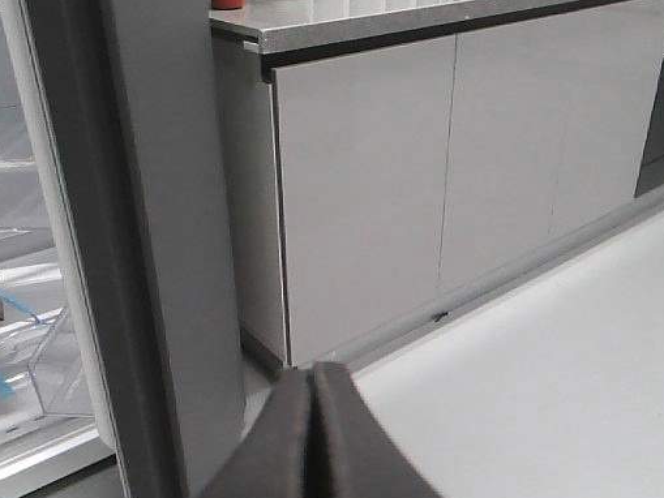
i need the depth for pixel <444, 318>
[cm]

The scene depth at pixel <444, 318> is 165cm.

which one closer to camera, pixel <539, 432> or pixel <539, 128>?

Of pixel <539, 432> and pixel <539, 128>, the one in front from the camera's view is pixel <539, 432>.

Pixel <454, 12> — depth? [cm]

Pixel <454, 12> appears at a camera distance of 130cm.

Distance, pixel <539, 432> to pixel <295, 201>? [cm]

Going straight from pixel <539, 432> to pixel <295, 201> covers 68cm.

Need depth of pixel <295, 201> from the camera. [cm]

From the lens, pixel <295, 201> is about 127cm away.

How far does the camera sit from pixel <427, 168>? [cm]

The estimated depth of pixel <427, 168> from the camera is 148cm.

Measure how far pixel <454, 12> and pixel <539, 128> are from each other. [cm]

The Euclidean distance from pixel <454, 12> to pixel <539, 128> measures 53cm.

